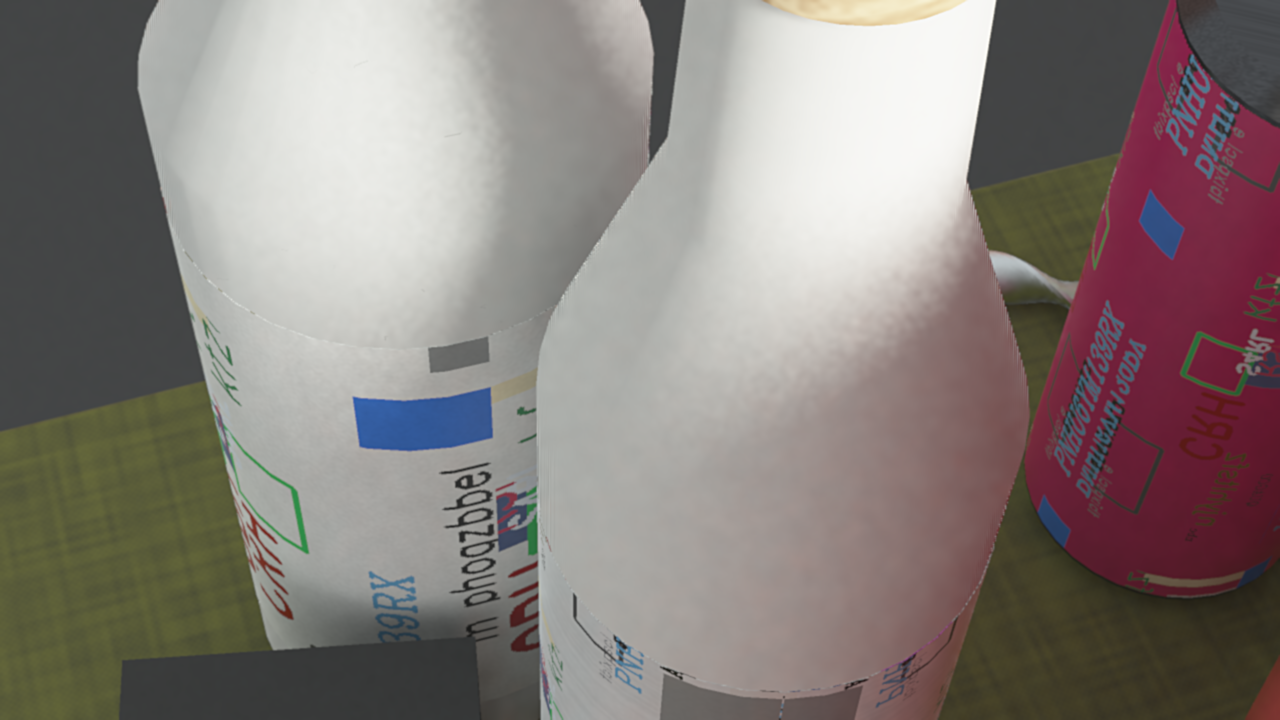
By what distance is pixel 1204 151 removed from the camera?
0.310 m

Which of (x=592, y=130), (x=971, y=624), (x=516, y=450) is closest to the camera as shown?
(x=592, y=130)

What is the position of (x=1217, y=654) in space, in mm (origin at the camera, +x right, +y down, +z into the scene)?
(107, 55, 393)

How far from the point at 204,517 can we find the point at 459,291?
0.491 feet

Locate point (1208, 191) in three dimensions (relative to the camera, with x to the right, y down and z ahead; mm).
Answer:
(84, -25, 314)

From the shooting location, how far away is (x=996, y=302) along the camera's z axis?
23.9 cm

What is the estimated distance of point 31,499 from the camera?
40.5cm

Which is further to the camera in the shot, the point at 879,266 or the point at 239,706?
the point at 239,706

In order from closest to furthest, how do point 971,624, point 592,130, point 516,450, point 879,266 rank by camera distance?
point 879,266, point 592,130, point 516,450, point 971,624

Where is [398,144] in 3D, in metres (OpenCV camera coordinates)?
(-0.029, -0.026, 0.257)

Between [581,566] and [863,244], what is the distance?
0.218ft

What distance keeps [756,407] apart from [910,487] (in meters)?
0.022

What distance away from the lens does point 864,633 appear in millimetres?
249

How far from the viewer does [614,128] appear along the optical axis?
27.3 centimetres

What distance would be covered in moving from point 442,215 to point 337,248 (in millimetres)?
14

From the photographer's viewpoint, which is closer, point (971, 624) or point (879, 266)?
point (879, 266)

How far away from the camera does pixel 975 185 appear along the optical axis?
1.537m

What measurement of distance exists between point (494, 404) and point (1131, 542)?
144 mm

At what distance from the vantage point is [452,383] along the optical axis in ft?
0.944

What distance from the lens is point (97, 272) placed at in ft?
4.810

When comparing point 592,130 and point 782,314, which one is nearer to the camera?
point 782,314

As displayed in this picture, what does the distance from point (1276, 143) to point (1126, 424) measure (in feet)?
0.251

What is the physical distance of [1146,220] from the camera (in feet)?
1.085
